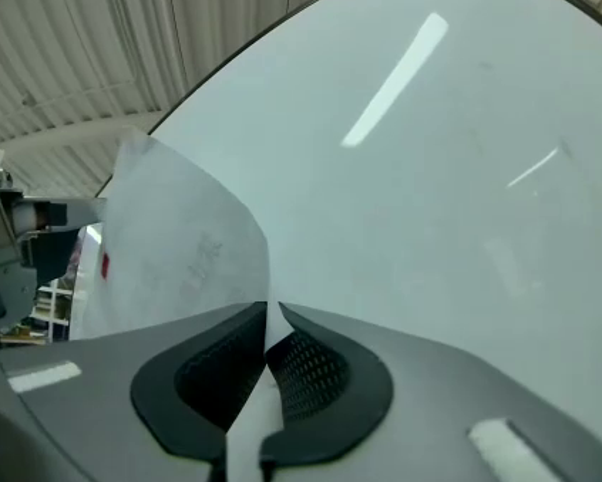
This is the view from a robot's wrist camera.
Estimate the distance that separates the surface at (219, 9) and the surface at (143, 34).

roughly 561 millimetres

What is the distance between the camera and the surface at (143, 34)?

roughly 761 millimetres

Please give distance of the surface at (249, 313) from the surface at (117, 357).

roughly 58 millimetres

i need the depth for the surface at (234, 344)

roughly 82 millimetres

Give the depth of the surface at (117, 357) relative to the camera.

roughly 50 millimetres

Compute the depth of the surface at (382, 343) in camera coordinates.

roughly 75 millimetres

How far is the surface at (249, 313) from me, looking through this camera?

roughly 98 millimetres

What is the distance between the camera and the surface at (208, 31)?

roughly 902 millimetres

